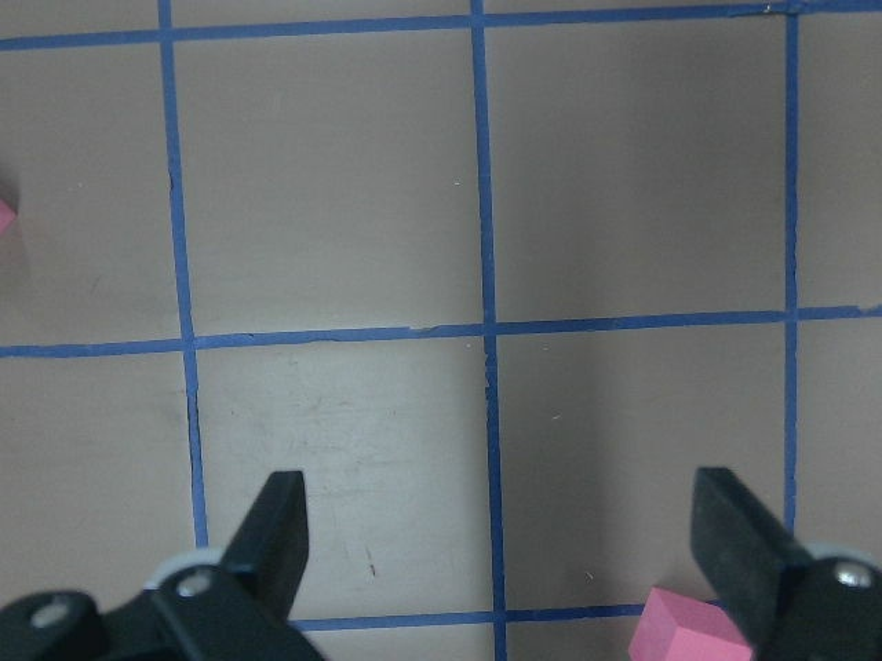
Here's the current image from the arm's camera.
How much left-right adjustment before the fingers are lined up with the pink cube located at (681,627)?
Right by 0.149 meters.
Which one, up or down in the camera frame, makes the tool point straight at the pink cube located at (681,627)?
Down.
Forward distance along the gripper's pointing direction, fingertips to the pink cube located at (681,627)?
Around 0.268 meters.
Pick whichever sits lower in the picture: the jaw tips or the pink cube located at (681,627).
The pink cube located at (681,627).
